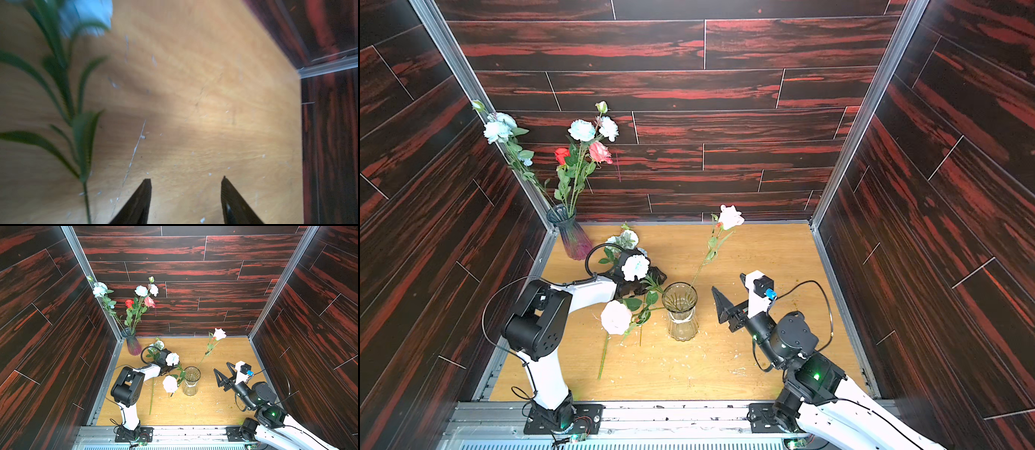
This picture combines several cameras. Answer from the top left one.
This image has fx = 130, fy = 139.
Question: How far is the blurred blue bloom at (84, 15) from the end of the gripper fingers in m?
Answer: 0.151

